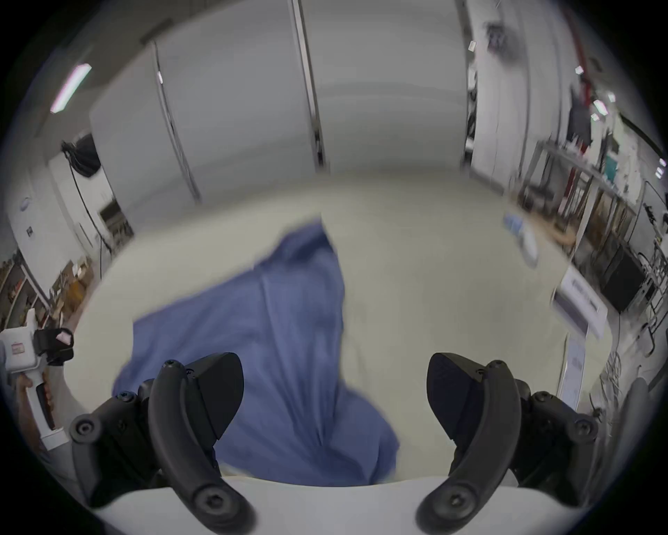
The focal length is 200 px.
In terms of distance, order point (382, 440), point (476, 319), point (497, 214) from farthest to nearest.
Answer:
1. point (497, 214)
2. point (476, 319)
3. point (382, 440)

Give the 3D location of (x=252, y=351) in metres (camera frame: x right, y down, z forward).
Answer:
(-0.142, 0.145, 0.307)

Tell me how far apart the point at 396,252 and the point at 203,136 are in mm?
1489

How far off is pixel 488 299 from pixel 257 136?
147.3 centimetres

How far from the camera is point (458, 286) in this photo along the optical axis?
0.349 metres

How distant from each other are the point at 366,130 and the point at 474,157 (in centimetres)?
161.5

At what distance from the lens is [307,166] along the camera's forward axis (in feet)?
4.210

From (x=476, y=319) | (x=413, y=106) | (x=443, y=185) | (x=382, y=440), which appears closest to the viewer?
(x=382, y=440)

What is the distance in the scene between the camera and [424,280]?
37.1 centimetres

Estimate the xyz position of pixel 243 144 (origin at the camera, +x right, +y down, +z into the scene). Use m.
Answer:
(-0.626, -0.851, 1.101)

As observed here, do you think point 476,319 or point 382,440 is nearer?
point 382,440

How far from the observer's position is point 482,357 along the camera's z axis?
0.798 feet

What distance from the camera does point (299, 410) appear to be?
237 mm

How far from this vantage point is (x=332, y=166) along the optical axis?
129.0cm

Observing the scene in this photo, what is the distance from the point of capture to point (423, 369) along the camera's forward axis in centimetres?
25.5

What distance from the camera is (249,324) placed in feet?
1.138

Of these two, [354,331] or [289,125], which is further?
[289,125]

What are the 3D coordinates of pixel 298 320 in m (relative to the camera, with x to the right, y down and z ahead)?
(-0.063, 0.094, 0.342)

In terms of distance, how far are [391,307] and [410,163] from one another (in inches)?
54.85

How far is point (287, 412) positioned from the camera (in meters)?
0.233

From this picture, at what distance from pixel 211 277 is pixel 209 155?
3.945 feet

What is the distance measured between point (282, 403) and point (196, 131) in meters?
1.624

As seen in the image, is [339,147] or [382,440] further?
[339,147]
